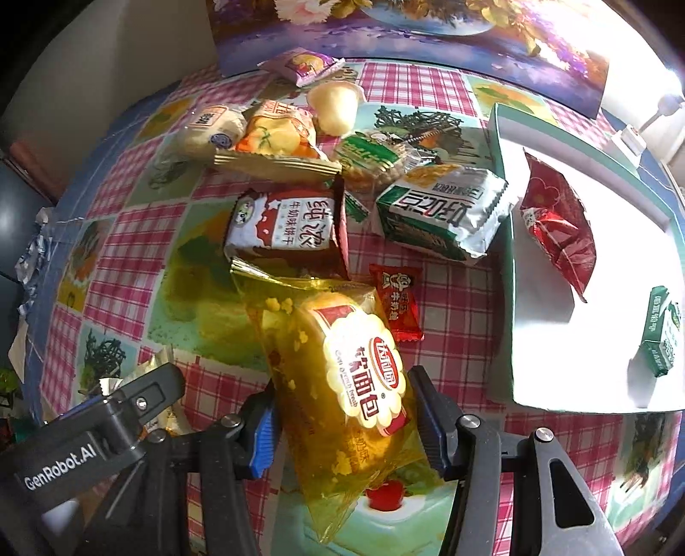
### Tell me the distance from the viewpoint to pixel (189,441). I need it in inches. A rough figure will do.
3 inches

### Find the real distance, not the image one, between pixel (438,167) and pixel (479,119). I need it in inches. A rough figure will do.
5 inches

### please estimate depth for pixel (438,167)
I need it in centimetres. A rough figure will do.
14 centimetres

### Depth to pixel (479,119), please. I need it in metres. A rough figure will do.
0.19 metres

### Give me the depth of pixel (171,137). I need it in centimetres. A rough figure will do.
25 centimetres

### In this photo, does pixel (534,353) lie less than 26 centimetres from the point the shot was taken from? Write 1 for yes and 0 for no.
1

